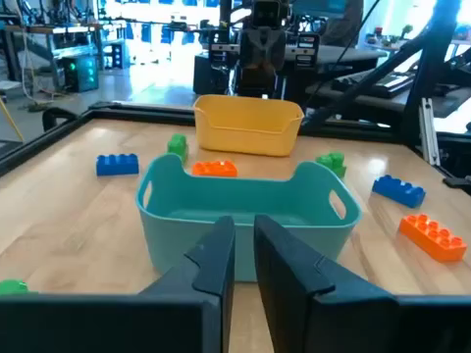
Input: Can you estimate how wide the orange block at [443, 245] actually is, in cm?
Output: 3.3
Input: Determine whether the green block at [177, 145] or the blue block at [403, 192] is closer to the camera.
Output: blue block
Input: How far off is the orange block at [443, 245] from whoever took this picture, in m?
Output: 0.346
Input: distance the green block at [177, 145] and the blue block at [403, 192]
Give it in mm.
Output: 359
